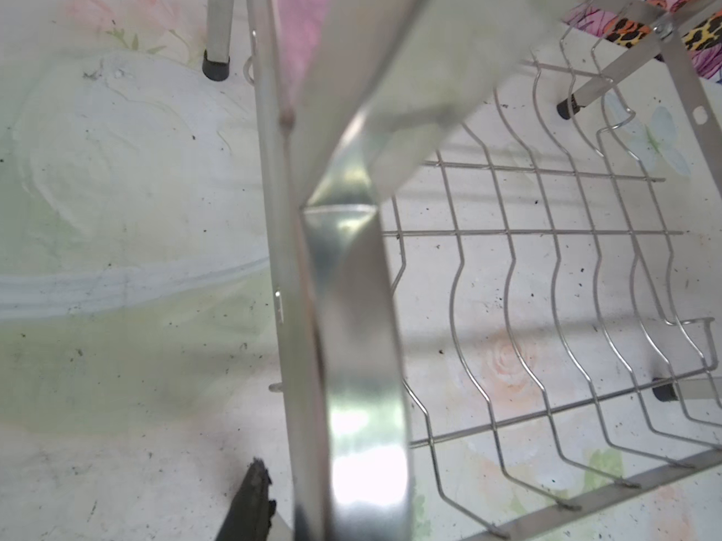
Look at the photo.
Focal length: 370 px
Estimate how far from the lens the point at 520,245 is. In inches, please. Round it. Somewhere near 11 inches.
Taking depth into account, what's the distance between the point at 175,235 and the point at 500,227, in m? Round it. I'd say 0.22 meters.
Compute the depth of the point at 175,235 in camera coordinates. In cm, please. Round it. The point at 175,235 sits about 18 centimeters away.
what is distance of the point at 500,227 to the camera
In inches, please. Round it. I'd estimate 11 inches.
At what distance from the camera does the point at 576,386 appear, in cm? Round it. About 27 centimeters.
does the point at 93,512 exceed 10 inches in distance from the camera No
